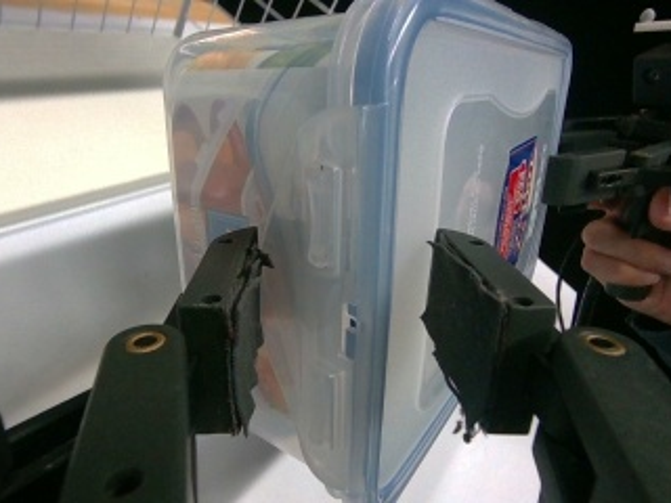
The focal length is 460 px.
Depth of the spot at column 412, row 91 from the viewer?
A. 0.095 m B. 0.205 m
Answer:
A
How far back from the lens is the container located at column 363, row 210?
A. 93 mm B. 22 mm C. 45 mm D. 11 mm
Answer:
A
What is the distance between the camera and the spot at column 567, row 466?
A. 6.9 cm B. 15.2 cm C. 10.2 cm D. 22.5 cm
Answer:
A
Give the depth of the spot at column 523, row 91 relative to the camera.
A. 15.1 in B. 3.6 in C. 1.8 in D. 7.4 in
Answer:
D
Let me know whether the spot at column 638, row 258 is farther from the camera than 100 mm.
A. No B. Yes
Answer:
B
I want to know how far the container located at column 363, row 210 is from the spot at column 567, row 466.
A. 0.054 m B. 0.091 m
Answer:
A
